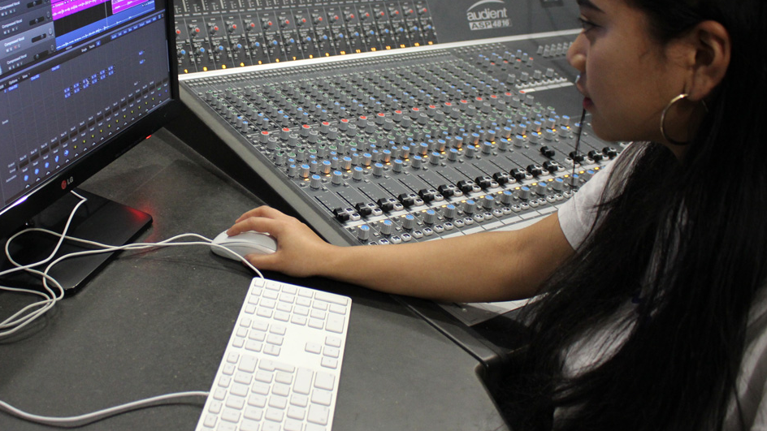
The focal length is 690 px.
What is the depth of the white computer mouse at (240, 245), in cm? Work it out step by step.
Edges: (211, 246), (277, 246)
Actual size ≈ 9.1 cm
Size in pixels = 277 - 211 = 66 px
Distance = focal length * actual size / size in pixels = 690 * 9.1 / 66 = 95.1 cm
